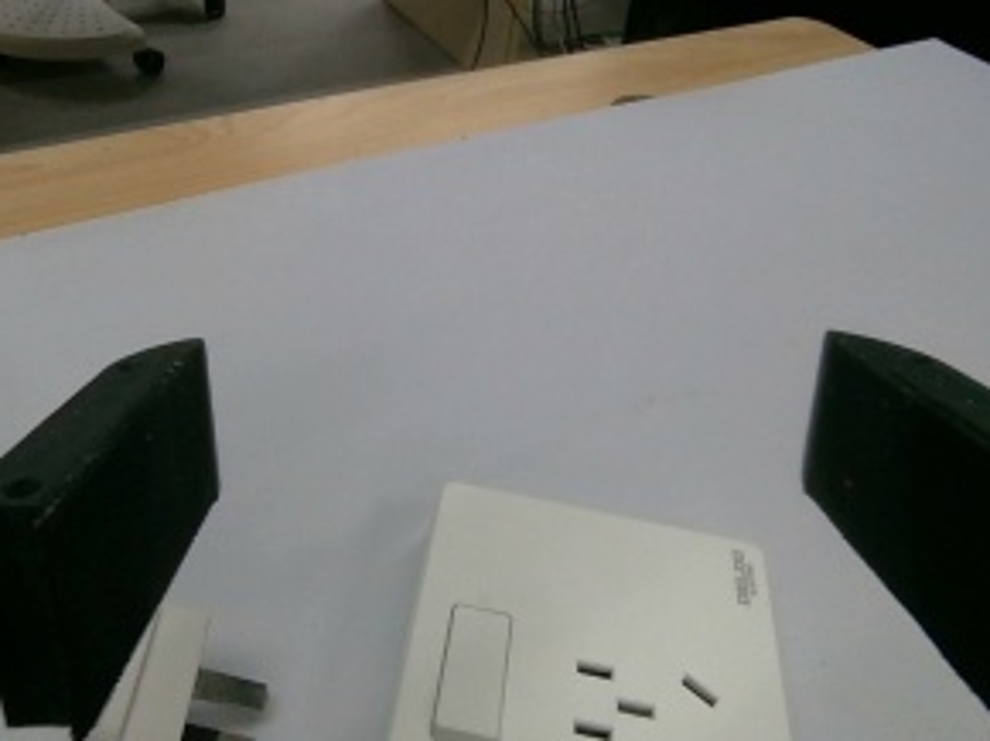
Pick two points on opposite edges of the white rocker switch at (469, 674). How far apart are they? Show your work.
Physical size: about 1.3 cm
Edges: (441, 671), (502, 678)
Size in pixels = sqrt((502 - 441)^2 + (678 - 671)^2) = 61 px
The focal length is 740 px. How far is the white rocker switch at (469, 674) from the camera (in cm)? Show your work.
Depth = focal length * physical size / size in pixels = 740 * 1.3 / 61 = 15.8 cm
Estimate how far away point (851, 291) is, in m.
0.310
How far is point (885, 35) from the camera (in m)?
0.963
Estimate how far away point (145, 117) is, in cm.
154.1
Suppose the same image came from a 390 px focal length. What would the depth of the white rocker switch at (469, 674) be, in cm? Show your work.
Depth = focal length * physical size / size in pixels = 390 * 1.3 / 61 = 8.3 cm
